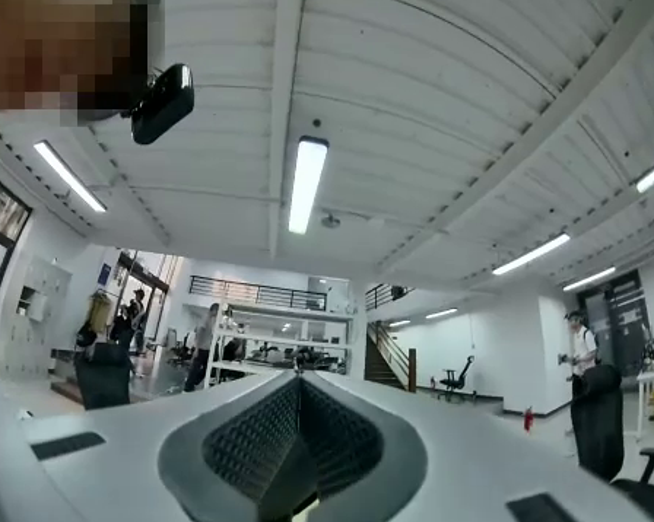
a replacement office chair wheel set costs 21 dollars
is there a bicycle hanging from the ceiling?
no, there isn't
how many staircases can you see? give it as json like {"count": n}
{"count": 1}
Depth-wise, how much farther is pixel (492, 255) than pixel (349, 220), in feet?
1.9 feet
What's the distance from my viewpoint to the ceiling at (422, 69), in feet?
3.7 feet
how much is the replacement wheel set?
the wheel set costs 21 dollars.
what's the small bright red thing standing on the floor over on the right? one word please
extinguisher
